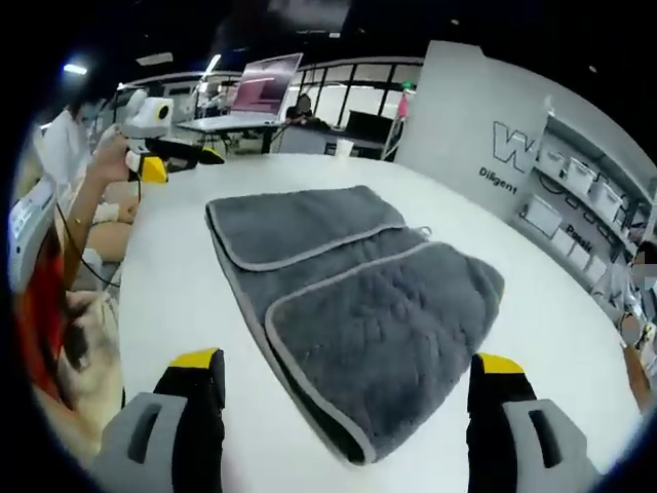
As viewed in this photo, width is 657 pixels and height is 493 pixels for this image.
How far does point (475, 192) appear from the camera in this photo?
2.179 m

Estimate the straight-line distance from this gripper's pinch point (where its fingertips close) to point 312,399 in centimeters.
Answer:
4.6

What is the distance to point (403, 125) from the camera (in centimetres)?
238.7

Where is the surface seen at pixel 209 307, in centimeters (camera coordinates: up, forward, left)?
(-4.7, 16.9, 12.0)

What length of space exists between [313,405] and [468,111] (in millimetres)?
2977

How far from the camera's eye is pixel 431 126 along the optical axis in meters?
2.206

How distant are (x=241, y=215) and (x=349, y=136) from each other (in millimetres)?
2524

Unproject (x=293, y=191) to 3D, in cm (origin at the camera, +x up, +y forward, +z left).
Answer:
(13.6, 43.4, 10.0)

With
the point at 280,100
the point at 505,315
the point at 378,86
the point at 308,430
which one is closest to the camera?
the point at 308,430

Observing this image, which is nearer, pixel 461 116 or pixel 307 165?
pixel 307 165

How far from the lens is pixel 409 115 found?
2.307 m

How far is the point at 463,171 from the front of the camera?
219.4cm

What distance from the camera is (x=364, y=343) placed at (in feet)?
0.537

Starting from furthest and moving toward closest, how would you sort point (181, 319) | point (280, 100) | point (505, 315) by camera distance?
1. point (280, 100)
2. point (505, 315)
3. point (181, 319)

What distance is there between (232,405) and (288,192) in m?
0.370

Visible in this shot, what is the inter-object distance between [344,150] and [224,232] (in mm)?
715

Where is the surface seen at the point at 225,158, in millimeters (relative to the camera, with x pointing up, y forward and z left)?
(317, 580, 375)

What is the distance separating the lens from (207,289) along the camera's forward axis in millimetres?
185

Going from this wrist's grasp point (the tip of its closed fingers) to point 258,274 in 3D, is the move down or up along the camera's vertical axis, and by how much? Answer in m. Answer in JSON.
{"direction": "up", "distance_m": 0.036}

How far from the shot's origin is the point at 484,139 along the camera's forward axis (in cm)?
187.4

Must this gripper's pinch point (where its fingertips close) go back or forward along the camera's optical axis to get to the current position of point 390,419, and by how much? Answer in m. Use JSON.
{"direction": "back", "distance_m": 0.020}

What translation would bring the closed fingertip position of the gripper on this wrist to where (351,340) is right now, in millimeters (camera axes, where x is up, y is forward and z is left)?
(-12, 36, 3)

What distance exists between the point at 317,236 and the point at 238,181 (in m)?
0.282

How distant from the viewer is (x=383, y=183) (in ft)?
2.180

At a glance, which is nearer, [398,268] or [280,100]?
[398,268]

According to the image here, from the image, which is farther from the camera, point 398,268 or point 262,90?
point 262,90

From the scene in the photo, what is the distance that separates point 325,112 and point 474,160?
3507 millimetres
